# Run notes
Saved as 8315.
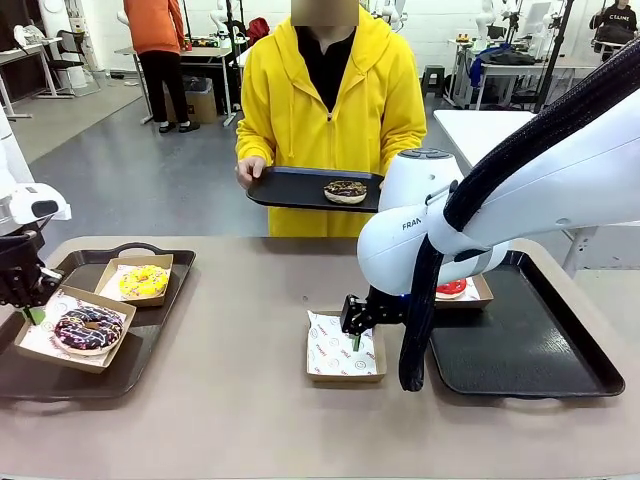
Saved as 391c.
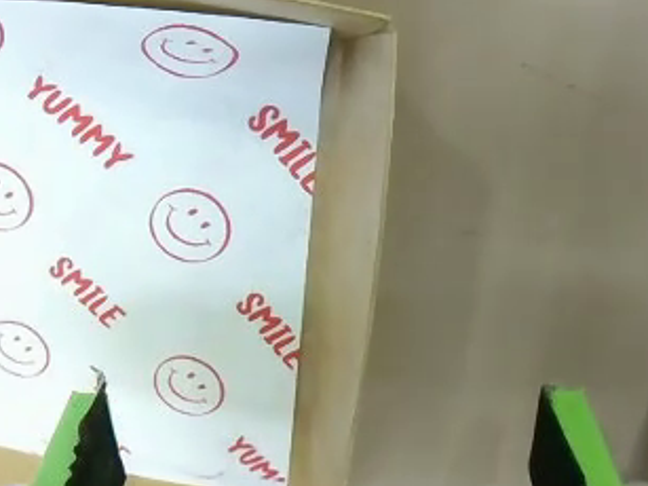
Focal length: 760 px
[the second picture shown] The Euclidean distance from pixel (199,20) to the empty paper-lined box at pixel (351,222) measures 0.054m.
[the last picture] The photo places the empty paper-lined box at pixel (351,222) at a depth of 0.160m.
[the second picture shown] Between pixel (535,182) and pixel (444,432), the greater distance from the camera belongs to pixel (444,432).
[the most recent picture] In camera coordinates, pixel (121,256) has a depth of 0.170m.
